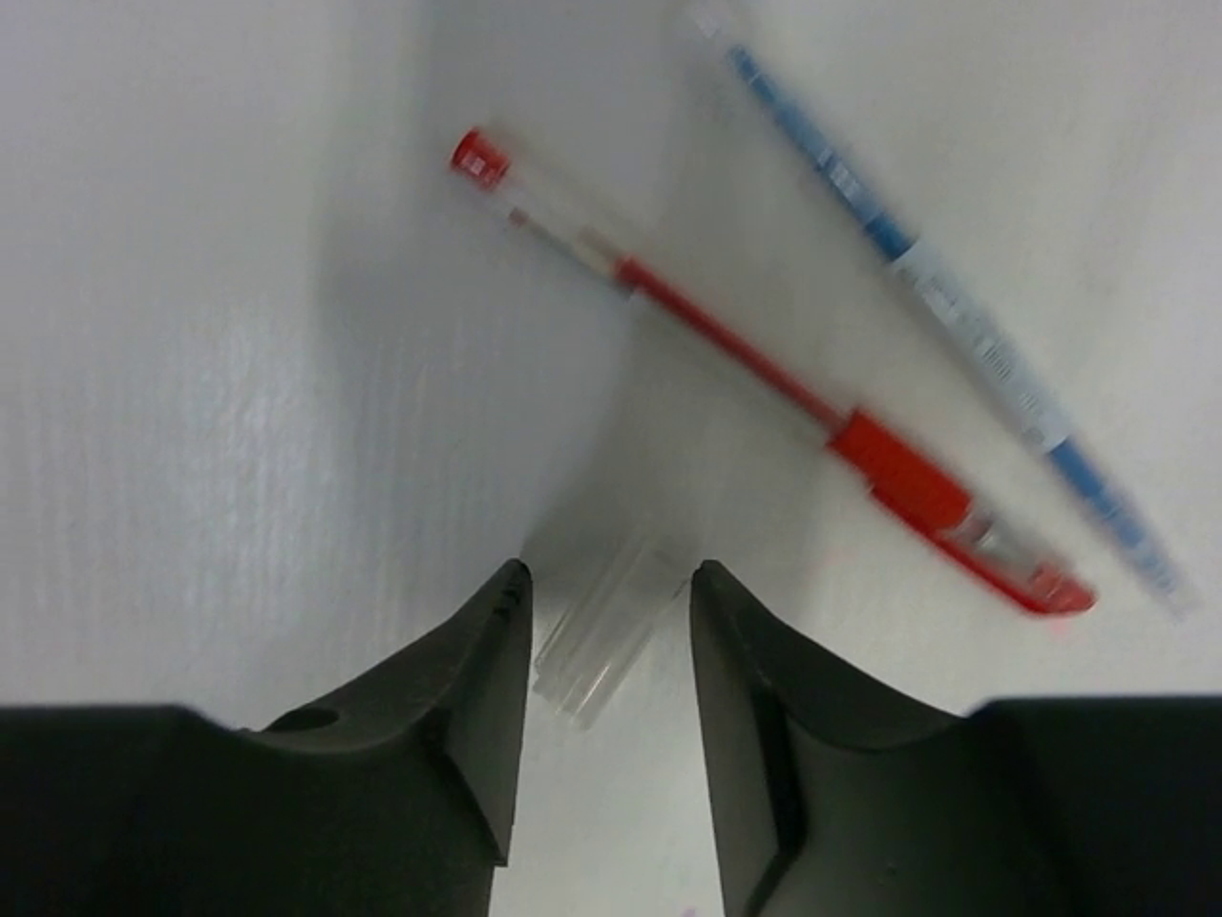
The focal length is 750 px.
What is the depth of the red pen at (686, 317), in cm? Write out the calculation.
True size: about 14.9 cm
Edges: (458, 146), (1079, 612)
Size in the image = sqrt((1079 - 458)^2 + (612 - 146)^2) = 776 px
Distance = focal length * true size / size in the image = 750 * 14.9 / 776 = 14.4 cm
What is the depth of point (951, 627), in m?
0.159
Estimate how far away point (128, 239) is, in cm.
13.0
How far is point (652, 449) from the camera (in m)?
0.145
